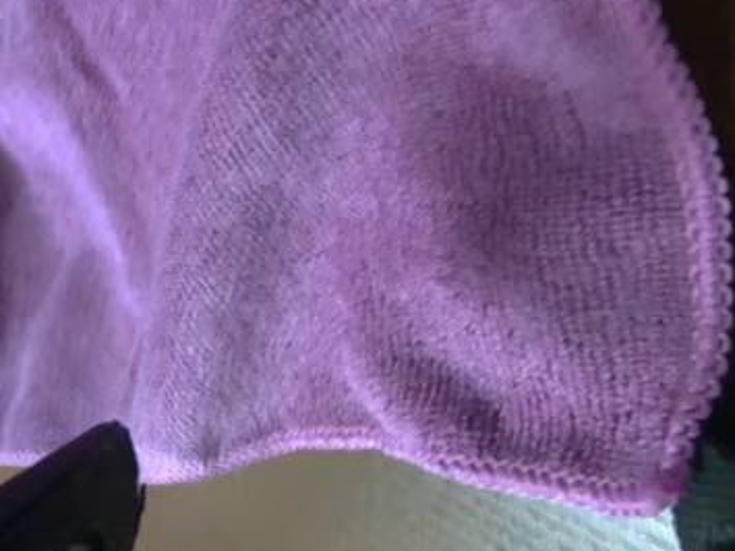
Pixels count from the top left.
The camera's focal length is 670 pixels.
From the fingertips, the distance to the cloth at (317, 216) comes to 0.053 metres.
